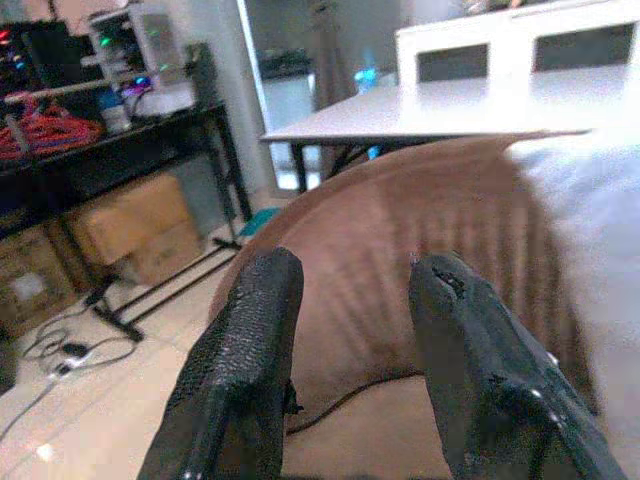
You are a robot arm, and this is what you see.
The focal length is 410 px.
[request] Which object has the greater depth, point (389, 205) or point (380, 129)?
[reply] Point (380, 129)
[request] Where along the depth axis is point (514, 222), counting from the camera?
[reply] 591 mm
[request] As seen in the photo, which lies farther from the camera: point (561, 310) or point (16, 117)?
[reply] Point (16, 117)
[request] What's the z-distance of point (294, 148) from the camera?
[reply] 992 mm
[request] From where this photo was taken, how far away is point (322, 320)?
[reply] 624 mm
